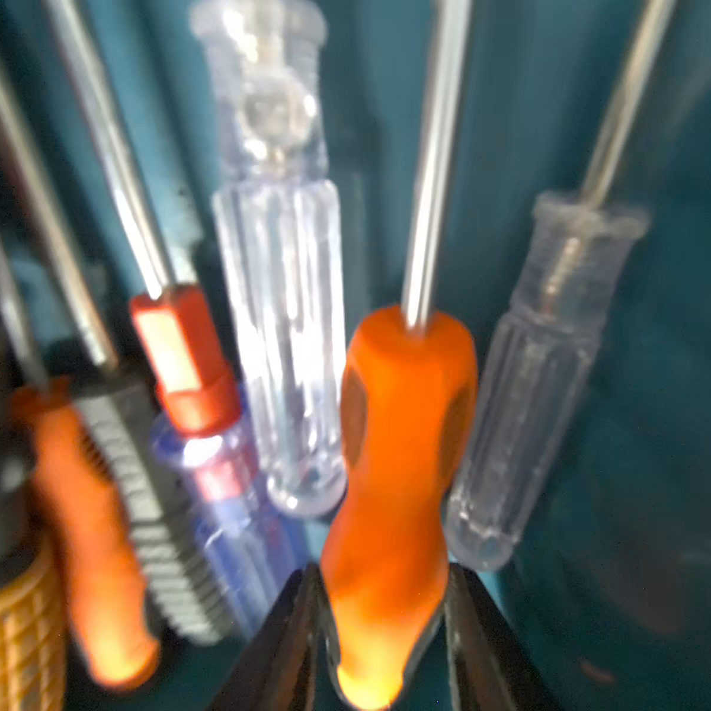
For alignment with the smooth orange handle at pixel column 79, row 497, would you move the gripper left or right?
Should be left.

